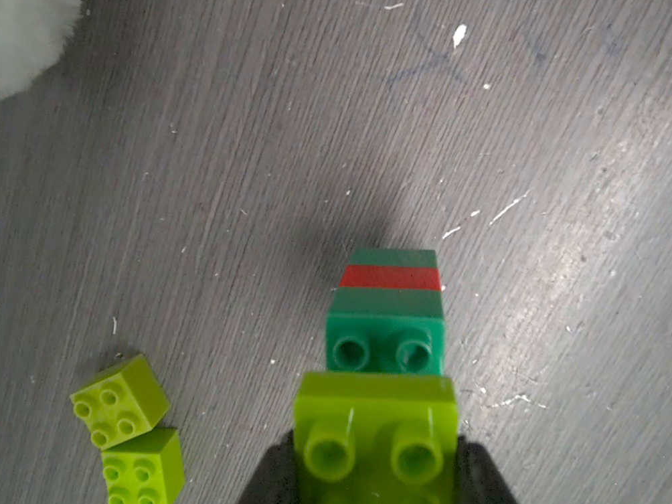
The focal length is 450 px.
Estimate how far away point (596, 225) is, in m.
0.200
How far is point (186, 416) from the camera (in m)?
0.239
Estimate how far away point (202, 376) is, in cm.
23.3
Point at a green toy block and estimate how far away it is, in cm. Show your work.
Location: (121, 402)
Edges: (103, 372), (136, 434)
Size in pixels = √((136 − 103)² + (434 − 372)²) = 70 px
Real size ≈ 3.3 cm
Distance from the camera = focal length × real size ÷ size in pixels = 450 × 3.3 ÷ 70 = 21.2 cm
